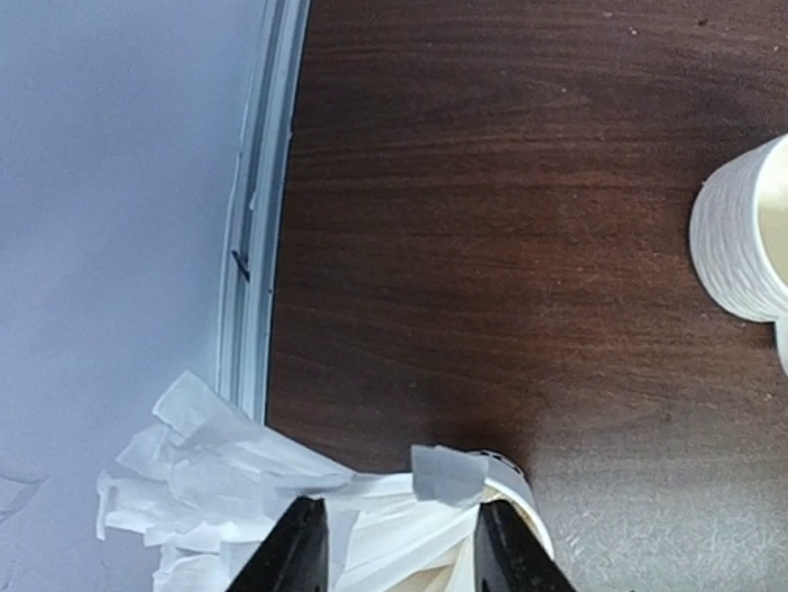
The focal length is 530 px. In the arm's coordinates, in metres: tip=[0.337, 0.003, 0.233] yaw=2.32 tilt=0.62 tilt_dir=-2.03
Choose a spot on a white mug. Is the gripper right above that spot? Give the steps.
White mug: pixel (785, 219)
Spot straight below the gripper: (489, 393)
Gap right in the picture ≈ 0.193 m
Gap up in the picture ≈ 0.099 m
Picture right, in the arm's axes = (cos(yaw), sin(yaw)) = (cos(2.32), sin(2.32)) = (-0.681, 0.732)
Picture up, in the arm's axes = (-sin(yaw), cos(yaw)) = (-0.732, -0.681)
Move = gap right · picture right + gap up · picture up = 0.193 · (-0.681, 0.732) + 0.099 · (-0.732, -0.681) = (-0.204, 0.074) m
New position = tip + move = (0.337, 0.003) + (-0.204, 0.074) = (0.133, 0.077) m
Length of the move = √((-0.204)² + 0.074²) = 0.217 m
Lined up (within 0.02 m)? 0.217 ≥ 0.02, so no
